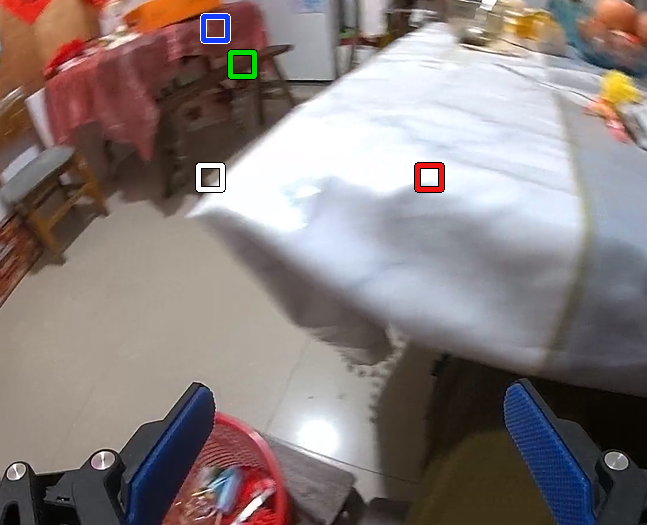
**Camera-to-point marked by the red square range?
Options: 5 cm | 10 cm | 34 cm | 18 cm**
18 cm

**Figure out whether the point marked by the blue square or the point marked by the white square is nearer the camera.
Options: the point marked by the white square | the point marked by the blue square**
the point marked by the blue square

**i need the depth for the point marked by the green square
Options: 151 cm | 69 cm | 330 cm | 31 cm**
151 cm

